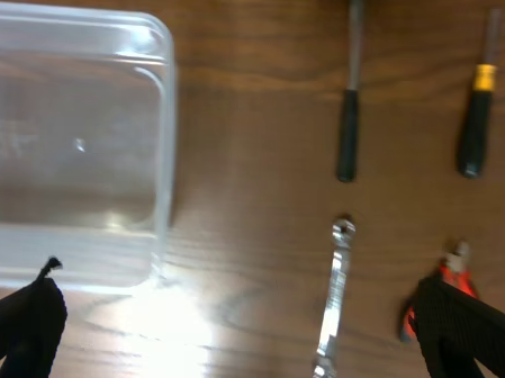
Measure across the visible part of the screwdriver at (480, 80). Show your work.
Actual size: about 14.8 cm
Endpoints: (468, 177), (489, 11)
Size in pixels = sqrt((489 - 468)^2 + (177 - 11)^2) = 167 px
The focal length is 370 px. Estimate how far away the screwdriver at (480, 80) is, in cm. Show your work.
Depth = focal length * actual size / size in pixels = 370 * 14.8 / 167 = 32.8 cm
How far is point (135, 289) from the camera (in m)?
0.35
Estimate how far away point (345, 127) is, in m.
0.33
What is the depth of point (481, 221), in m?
0.34
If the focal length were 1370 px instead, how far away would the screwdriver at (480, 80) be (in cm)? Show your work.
Depth = focal length * actual size / size in pixels = 1370 * 14.8 / 167 = 121.4 cm
